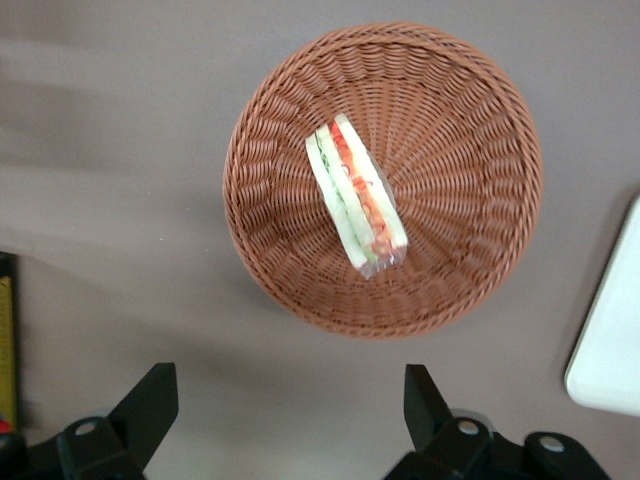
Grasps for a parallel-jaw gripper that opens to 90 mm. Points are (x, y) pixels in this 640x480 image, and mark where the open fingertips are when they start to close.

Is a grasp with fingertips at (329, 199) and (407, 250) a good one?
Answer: No

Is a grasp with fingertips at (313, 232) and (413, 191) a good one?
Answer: Yes

